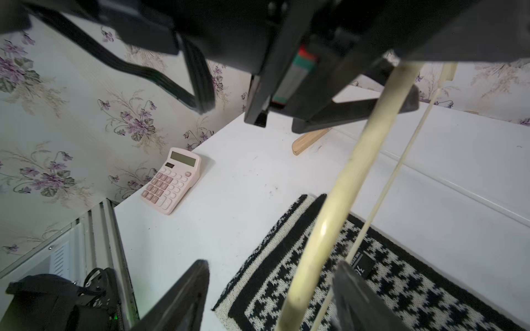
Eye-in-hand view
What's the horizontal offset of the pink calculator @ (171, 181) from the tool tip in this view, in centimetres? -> 23.5 cm left
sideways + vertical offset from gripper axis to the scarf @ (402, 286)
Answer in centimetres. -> 16.7 cm right; 14.1 cm down
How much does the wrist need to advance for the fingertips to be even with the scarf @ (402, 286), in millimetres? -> 82 mm
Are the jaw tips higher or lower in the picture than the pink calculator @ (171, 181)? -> lower
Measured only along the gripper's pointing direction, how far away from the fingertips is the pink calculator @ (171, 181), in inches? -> 12.7 in
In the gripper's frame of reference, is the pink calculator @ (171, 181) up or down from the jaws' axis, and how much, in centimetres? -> 14.8 cm down
